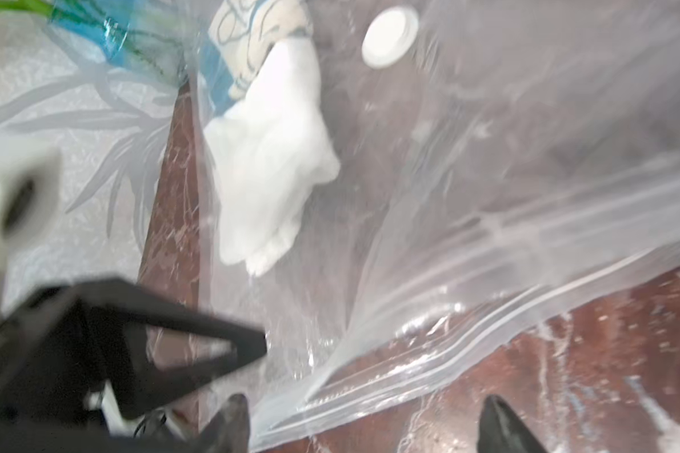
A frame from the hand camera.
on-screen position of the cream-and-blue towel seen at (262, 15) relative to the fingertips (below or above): above
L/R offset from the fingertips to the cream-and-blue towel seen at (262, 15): 12.5 centimeters left
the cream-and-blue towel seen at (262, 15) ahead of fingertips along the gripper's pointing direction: 42.8 centimeters
